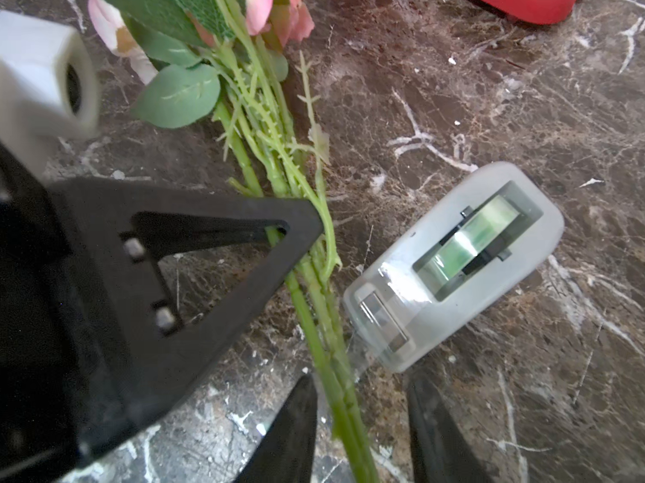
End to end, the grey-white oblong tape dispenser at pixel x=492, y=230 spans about 11.5 cm.
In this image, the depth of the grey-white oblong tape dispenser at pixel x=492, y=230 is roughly 12.8 cm.
